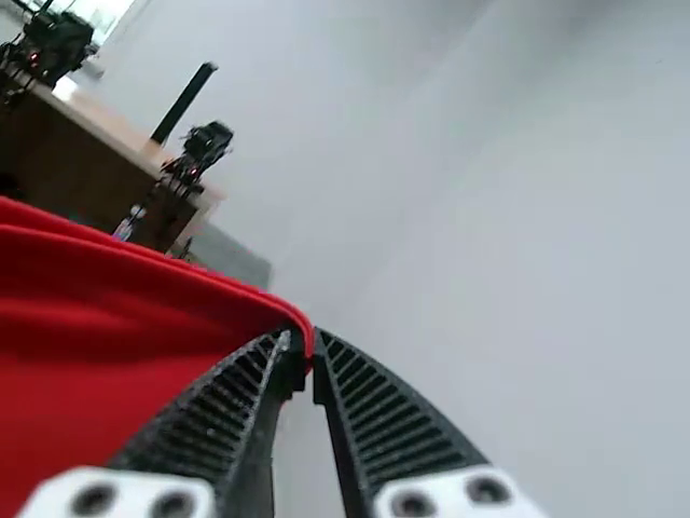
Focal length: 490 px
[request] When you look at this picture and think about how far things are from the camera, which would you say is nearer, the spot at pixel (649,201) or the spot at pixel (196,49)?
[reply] the spot at pixel (649,201)
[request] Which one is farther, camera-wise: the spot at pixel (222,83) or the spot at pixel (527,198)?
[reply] the spot at pixel (222,83)
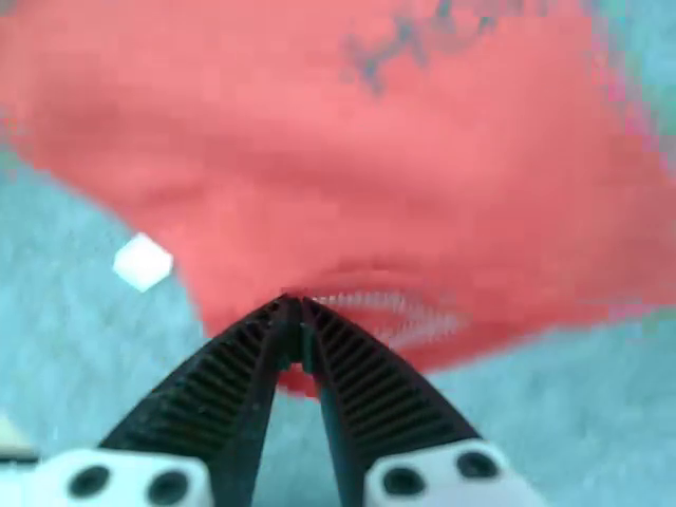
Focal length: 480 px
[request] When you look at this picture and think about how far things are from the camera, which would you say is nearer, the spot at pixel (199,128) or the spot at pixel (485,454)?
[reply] the spot at pixel (485,454)
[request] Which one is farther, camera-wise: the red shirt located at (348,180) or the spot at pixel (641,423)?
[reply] the spot at pixel (641,423)
